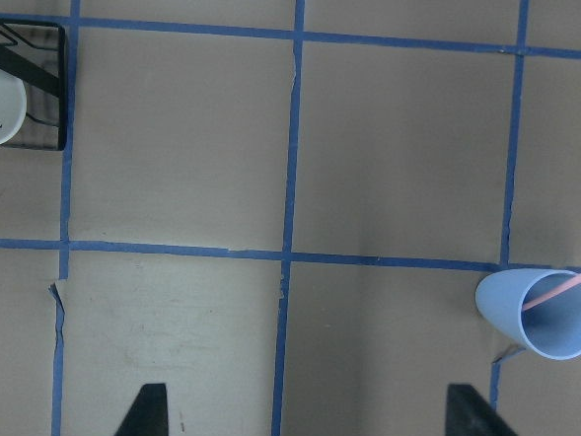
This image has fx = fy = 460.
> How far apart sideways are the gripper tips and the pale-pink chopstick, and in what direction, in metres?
0.264 metres to the right
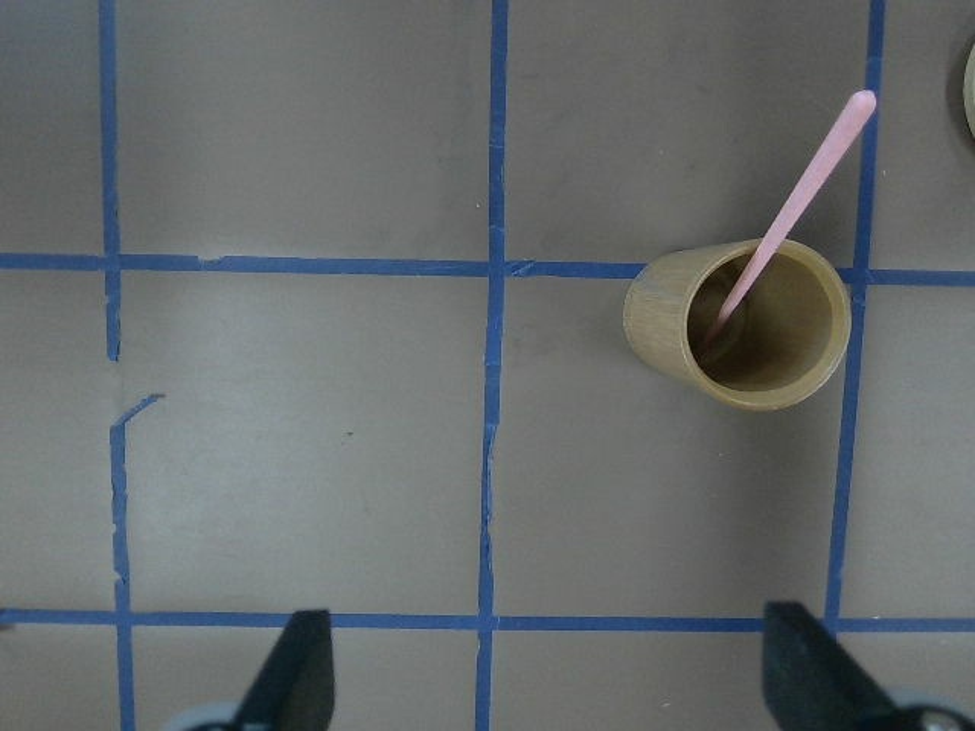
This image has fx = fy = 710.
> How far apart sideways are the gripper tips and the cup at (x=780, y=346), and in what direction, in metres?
0.149 metres to the right
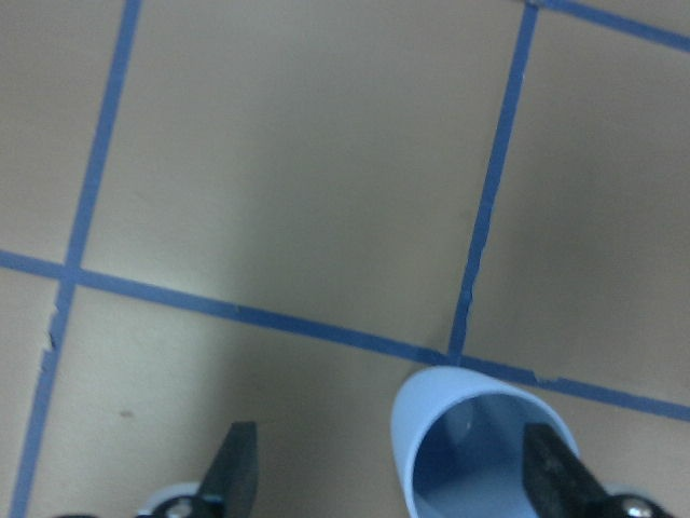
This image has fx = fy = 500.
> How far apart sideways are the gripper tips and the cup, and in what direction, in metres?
0.063 metres to the right
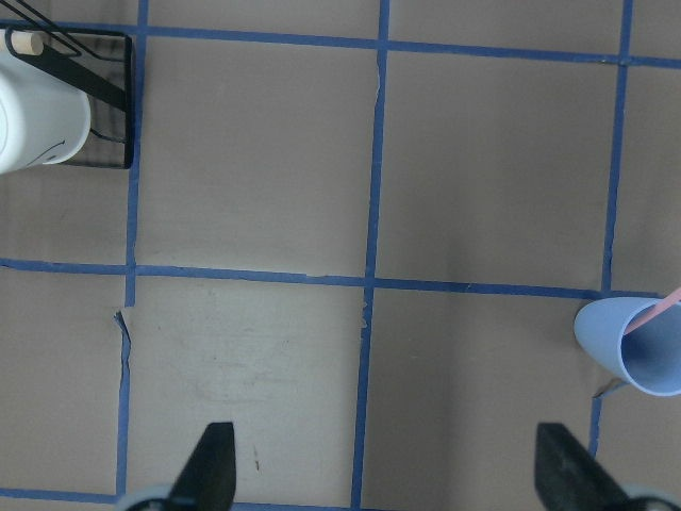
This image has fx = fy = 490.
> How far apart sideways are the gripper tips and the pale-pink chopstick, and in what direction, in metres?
0.241 metres to the right
